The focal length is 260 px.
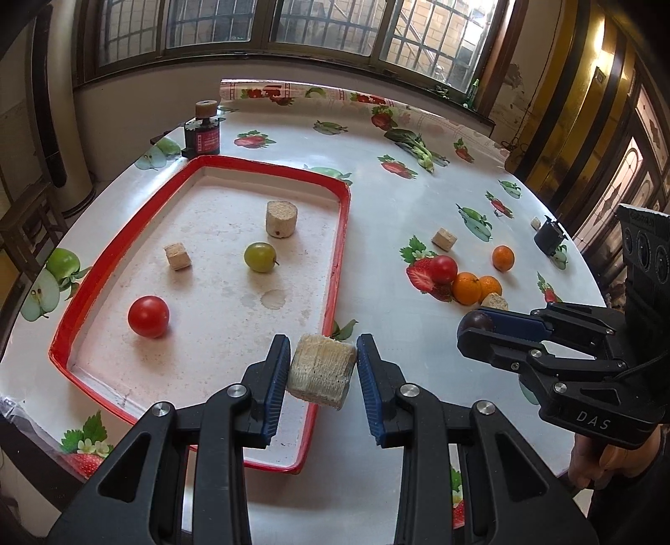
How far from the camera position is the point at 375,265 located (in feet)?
0.857

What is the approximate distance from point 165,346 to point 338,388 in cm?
13.8

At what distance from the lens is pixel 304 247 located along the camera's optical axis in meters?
0.256

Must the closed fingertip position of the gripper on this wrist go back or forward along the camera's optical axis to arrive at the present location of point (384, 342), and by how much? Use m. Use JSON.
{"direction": "forward", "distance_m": 0.076}

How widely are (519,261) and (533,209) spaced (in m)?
0.309

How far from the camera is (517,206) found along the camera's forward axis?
50.3 cm

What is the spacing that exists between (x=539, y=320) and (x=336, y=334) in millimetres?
154

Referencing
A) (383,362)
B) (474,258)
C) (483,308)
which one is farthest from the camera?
(474,258)

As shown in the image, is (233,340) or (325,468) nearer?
(325,468)

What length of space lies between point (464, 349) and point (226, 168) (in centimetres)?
32.5

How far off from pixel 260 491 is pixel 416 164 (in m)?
0.561

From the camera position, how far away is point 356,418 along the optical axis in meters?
0.162

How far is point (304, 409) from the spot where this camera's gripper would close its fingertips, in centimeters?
6.5

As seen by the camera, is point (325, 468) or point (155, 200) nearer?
point (325, 468)

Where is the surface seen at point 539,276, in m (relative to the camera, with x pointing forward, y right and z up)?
(0.330, 0.380, -0.002)

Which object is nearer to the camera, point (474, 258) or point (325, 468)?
point (325, 468)

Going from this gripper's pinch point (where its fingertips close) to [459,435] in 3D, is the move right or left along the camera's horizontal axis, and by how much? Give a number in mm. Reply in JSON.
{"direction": "right", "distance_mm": 45}

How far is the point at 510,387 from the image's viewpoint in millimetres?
193

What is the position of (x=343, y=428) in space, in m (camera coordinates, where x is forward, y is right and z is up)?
(0.156, 0.015, -0.106)

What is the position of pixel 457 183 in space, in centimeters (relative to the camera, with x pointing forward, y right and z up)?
(46.5, 28.7, 19.2)

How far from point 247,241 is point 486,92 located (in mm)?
1565

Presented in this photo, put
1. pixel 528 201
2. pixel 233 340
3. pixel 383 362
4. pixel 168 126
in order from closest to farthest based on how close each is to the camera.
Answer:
pixel 383 362 → pixel 233 340 → pixel 528 201 → pixel 168 126

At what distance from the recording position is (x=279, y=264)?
0.221 m

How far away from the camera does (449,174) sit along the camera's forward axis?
48.8 cm

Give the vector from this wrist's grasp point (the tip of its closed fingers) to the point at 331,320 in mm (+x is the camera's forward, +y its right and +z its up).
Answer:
(47, 7, 3)

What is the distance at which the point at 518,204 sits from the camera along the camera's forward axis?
51.3cm

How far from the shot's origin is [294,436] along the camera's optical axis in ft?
0.481
